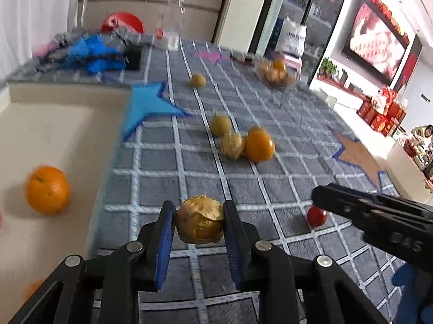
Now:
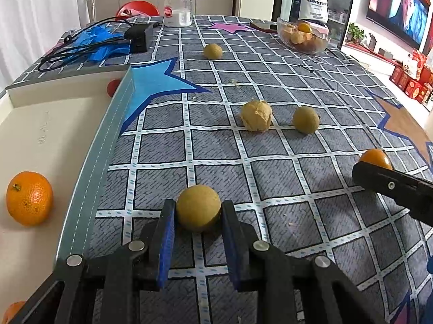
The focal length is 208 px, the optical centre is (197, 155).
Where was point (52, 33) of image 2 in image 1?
[41, 31]
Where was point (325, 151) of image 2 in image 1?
[284, 173]
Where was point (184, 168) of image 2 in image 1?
[177, 177]
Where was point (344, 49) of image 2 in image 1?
[314, 82]
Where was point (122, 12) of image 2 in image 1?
[110, 21]
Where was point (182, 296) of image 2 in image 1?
[179, 272]
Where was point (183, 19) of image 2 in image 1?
[171, 42]
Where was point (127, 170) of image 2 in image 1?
[130, 174]
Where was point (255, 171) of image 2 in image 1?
[230, 184]
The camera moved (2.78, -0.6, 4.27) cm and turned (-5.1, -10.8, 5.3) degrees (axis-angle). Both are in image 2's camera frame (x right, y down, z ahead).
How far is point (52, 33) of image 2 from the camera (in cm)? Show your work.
In image 1: (41, 31)
Lens distortion: too large to triangulate
Depth by eye ≈ 85.5 cm
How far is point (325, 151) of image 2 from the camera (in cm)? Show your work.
In image 1: (284, 173)
Lens distortion: too large to triangulate
Depth by eye ≈ 16.6 cm
